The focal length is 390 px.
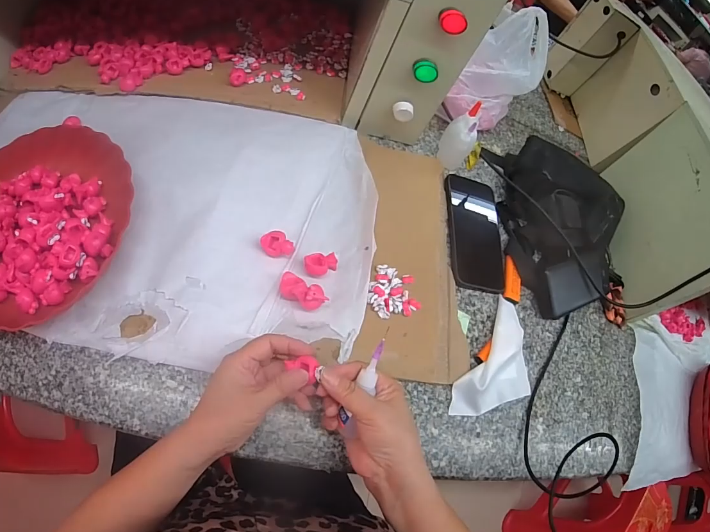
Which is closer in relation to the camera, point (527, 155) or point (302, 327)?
point (302, 327)

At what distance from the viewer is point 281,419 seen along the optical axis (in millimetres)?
356

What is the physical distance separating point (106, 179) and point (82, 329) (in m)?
0.19

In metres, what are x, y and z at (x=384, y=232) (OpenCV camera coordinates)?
(0.035, -0.039, 0.466)

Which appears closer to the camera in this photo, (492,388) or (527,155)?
(492,388)

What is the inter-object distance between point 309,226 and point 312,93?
21.8 cm

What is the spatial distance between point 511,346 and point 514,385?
1.93 inches

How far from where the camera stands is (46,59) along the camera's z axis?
39.9 centimetres

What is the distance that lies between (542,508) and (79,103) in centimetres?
153.2

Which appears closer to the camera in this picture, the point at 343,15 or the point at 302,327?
the point at 302,327

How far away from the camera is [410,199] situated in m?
0.49

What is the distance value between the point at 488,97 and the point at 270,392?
55.9 cm

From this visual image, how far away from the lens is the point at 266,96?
48.4cm

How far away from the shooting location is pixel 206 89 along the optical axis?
1.542ft

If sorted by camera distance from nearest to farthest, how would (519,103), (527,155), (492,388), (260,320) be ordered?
(260,320)
(492,388)
(527,155)
(519,103)

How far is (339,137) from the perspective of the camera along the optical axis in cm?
48.7

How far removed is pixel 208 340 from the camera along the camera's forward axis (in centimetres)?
35.4

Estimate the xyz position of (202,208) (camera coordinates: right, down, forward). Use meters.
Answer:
(-0.160, -0.065, 0.395)

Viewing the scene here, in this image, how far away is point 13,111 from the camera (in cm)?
38.2

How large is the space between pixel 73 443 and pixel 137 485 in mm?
832

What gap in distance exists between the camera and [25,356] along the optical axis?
29.5 cm

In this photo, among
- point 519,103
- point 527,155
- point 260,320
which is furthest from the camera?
point 519,103

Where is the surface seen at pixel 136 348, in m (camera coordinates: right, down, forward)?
(-0.210, 0.076, 0.331)
